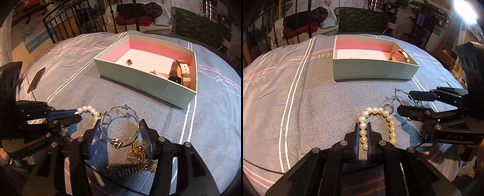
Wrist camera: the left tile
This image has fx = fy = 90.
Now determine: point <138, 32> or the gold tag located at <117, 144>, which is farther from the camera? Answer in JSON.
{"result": "point <138, 32>"}
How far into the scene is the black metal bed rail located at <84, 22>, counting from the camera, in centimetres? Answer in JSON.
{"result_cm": 109.1}
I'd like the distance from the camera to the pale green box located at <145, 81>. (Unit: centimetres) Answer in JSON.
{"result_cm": 14.6}
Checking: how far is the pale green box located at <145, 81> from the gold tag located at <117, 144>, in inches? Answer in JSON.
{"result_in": 4.2}
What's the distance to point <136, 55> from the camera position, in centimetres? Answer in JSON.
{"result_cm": 24.4}
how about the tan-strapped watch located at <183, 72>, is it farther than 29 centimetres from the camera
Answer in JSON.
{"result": false}
